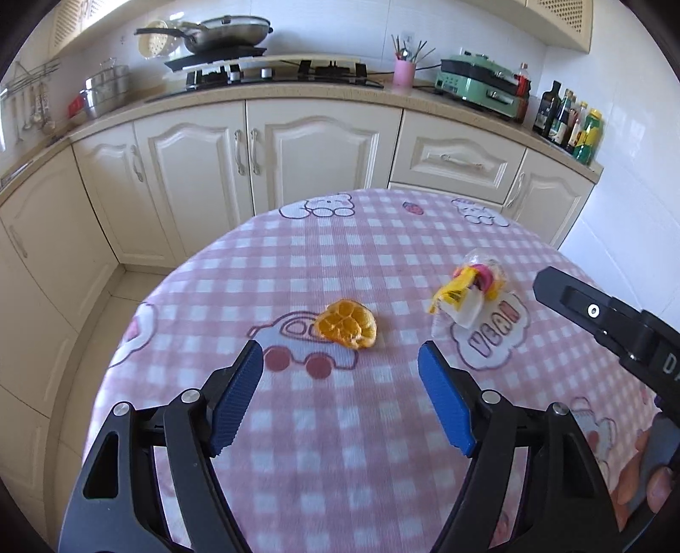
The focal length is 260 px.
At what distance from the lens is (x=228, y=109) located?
1.794ft

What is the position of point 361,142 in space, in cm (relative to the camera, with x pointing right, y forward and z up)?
(5.5, 62.7, 35.4)

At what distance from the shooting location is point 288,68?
0.733m

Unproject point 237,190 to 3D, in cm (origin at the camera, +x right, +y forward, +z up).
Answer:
(-31.7, 74.0, 26.6)

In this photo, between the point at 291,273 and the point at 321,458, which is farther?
the point at 291,273

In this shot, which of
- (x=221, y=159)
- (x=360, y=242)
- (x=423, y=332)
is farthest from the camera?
(x=221, y=159)

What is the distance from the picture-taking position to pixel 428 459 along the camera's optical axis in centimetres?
11.6

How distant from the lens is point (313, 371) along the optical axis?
0.150 meters

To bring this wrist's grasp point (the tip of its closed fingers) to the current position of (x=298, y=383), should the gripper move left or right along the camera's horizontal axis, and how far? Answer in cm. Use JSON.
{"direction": "left", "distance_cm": 2.4}

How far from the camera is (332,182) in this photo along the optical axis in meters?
0.721

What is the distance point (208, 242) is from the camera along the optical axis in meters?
0.900

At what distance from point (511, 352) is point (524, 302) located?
0.212 feet

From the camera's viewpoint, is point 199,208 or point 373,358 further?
point 199,208

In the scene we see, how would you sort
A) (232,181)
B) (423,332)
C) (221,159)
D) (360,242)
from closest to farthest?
(423,332)
(360,242)
(221,159)
(232,181)

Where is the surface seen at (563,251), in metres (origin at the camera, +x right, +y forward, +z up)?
(0.945, 0.809, 0.109)

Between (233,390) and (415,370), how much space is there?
0.116 metres

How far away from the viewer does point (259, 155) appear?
65.3 cm

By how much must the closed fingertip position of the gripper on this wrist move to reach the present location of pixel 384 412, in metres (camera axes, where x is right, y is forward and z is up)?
(0.026, 0.005, -0.043)

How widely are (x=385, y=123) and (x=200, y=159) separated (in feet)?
1.763

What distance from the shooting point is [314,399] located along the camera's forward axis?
138 millimetres

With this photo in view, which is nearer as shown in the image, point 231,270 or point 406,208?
point 231,270

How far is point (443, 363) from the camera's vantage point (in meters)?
0.095

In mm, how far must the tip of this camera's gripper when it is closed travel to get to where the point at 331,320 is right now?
35

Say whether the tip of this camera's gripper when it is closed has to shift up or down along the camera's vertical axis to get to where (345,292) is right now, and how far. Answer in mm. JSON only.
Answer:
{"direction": "up", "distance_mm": 23}

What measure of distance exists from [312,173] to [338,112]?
0.641ft

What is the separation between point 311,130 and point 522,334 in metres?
0.645

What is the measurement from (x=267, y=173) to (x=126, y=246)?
0.813 meters
